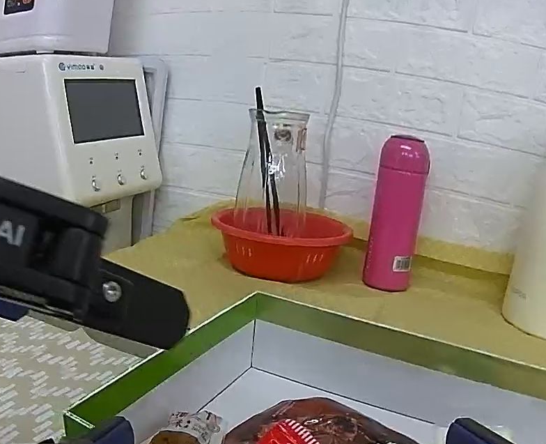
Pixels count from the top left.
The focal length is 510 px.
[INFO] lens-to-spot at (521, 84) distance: 64 cm
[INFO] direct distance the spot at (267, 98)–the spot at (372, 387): 53 cm
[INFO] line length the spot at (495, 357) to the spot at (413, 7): 53 cm
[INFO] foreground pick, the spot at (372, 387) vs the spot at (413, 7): the spot at (372, 387)
